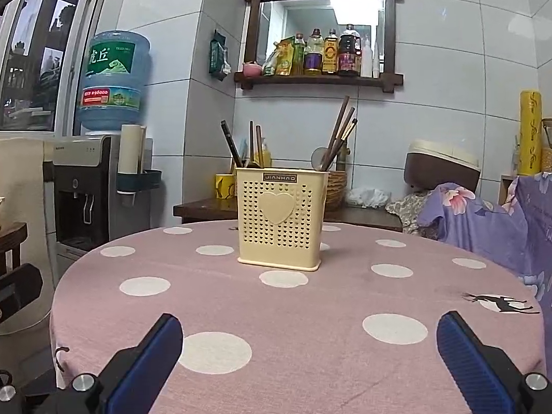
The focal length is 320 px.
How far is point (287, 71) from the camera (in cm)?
127.3
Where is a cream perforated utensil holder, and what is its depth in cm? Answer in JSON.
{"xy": [281, 204], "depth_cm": 47.9}
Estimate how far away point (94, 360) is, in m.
0.206
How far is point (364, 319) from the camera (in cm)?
33.7
